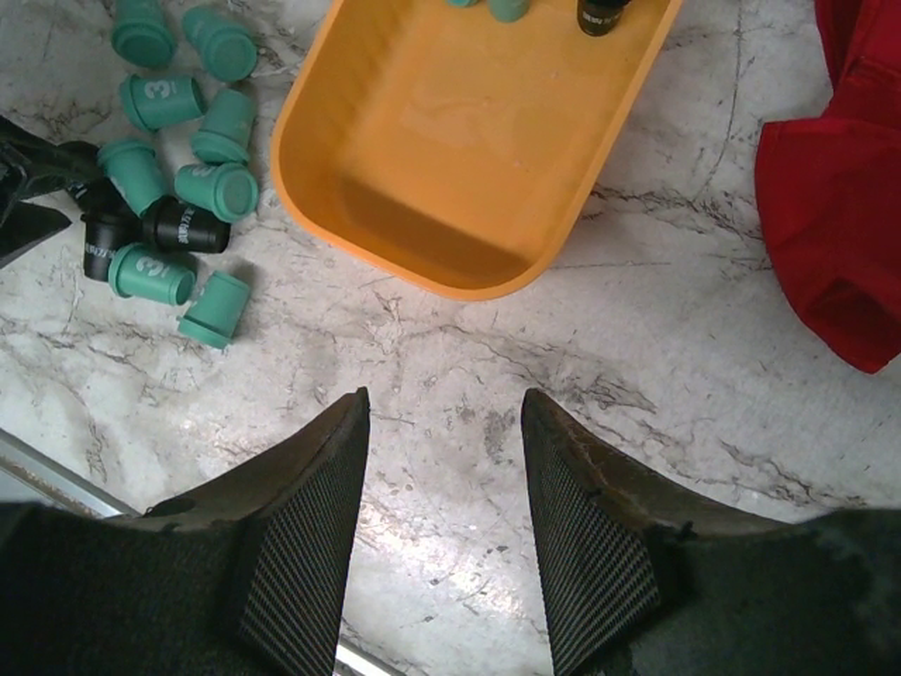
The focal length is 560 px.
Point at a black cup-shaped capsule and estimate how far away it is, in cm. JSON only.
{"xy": [176, 226], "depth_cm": 33.5}
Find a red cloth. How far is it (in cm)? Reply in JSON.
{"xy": [827, 169], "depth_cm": 29.4}
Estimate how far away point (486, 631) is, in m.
0.331
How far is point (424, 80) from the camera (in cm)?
34.4
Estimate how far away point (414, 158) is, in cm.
34.4
